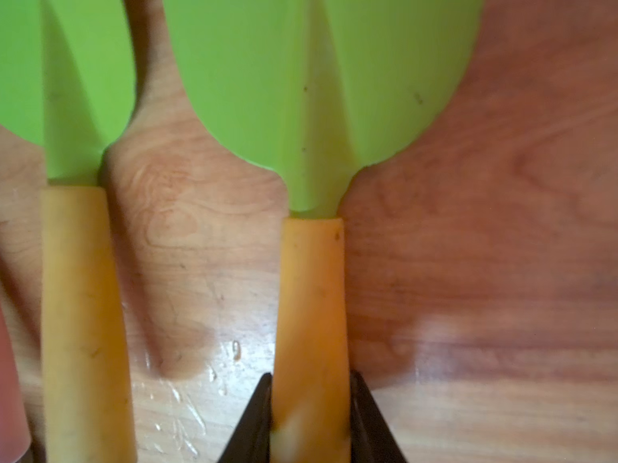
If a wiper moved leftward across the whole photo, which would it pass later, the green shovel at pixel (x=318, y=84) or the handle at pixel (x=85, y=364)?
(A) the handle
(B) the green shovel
(A)
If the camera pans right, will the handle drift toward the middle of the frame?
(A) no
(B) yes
(A)
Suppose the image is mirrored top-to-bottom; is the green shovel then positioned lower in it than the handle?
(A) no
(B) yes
(B)
